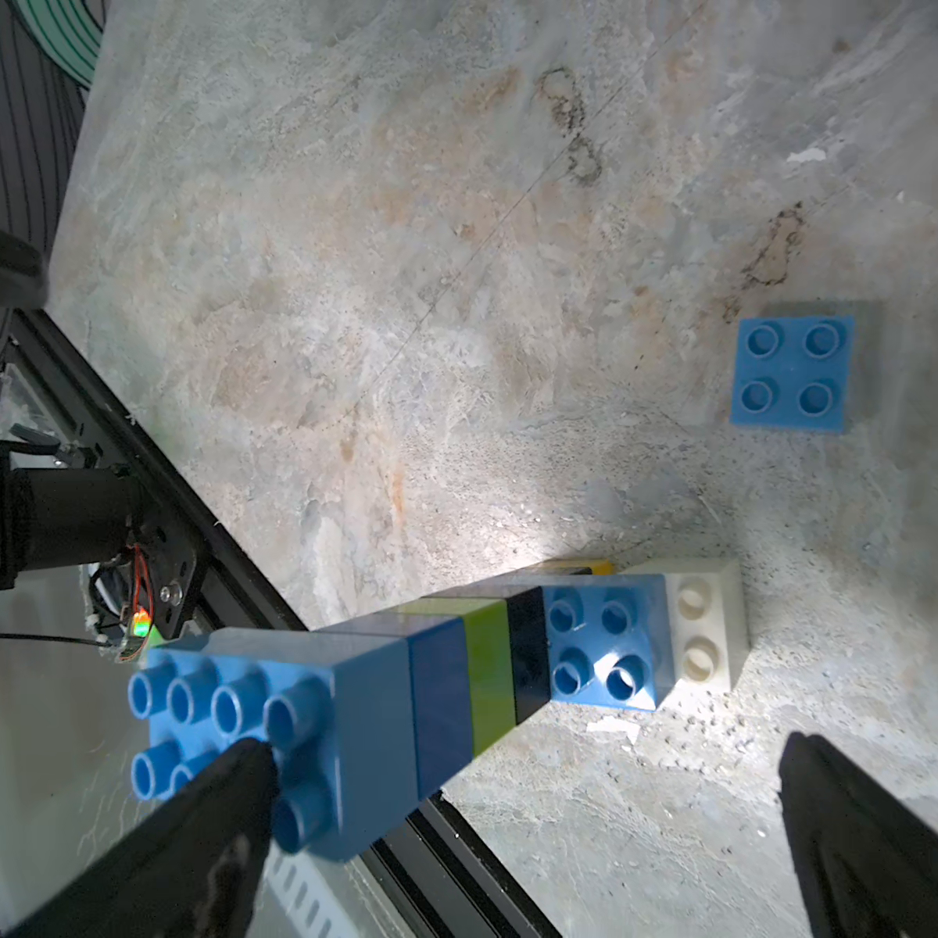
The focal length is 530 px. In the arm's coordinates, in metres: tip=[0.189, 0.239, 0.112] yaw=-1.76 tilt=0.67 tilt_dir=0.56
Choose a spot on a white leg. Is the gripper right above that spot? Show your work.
White leg: pixel (702, 628)
Where the gripper would land: (621, 664)
Gap right in the picture ≈ 0.016 m
Gap up in the picture ≈ 0.005 m
Picture right, in the arm's axes = (cos(yaw), sin(yaw)) = (cos(-1.76), sin(-1.76)) = (-0.188, -0.982)
Picture up, in the arm's axes = (-sin(yaw), cos(yaw)) = (0.982, -0.188)
Move = gap right * picture right + gap up * picture up = 0.016 * (-0.188, -0.982) + 0.005 * (0.982, -0.188) = (0.002, -0.017) m
Goal = tip + move = (0.189, 0.239) + (0.002, -0.017) = (0.191, 0.222) m
Length of the move = sqrt(0.002^2 + (-0.017)^2) = 0.017 m
Lined up (within 0.02 m)? 0.017 < 0.02, so yes
